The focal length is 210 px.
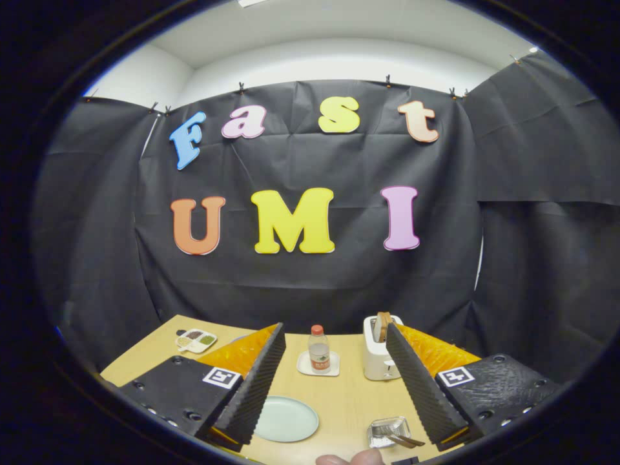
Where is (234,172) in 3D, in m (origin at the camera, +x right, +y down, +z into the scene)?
(-0.361, -0.316, 0.891)

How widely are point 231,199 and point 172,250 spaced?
0.47 m

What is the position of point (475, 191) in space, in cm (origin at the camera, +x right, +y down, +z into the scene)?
(75.6, -22.8, 72.0)

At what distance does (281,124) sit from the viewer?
86.1 centimetres

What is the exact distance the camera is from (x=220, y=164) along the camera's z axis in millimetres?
896

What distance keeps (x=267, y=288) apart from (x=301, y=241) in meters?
0.29

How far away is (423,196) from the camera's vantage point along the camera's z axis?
78.8cm

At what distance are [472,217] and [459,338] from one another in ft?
2.39

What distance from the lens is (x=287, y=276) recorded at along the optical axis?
0.88 m

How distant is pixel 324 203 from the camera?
2.817 ft

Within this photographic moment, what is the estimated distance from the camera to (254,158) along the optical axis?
876 millimetres

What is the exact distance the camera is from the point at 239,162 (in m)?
0.88

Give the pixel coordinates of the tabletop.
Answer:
[345, 400]

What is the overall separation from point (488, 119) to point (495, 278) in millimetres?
841

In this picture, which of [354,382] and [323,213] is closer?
[354,382]

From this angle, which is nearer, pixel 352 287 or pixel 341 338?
pixel 341 338

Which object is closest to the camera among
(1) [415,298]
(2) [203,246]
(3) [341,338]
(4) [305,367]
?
(4) [305,367]

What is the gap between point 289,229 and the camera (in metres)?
0.88
